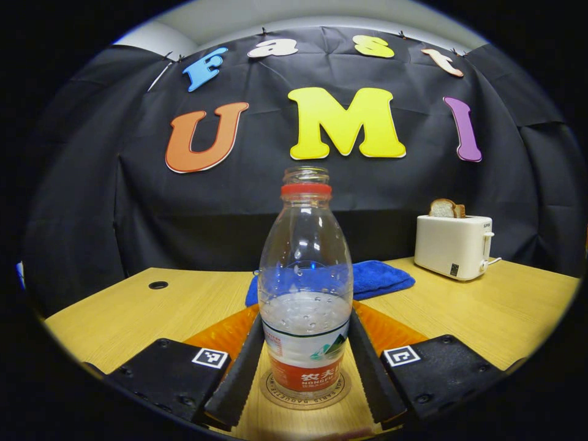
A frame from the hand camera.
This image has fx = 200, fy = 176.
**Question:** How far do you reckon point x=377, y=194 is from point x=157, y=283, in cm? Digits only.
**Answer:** 61.6

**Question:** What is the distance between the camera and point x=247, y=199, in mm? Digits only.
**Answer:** 482

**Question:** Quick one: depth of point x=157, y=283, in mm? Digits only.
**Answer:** 364

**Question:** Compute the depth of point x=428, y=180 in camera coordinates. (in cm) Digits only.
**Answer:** 44.9

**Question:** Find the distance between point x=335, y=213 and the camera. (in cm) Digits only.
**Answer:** 46.9

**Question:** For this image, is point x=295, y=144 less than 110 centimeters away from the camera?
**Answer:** Yes

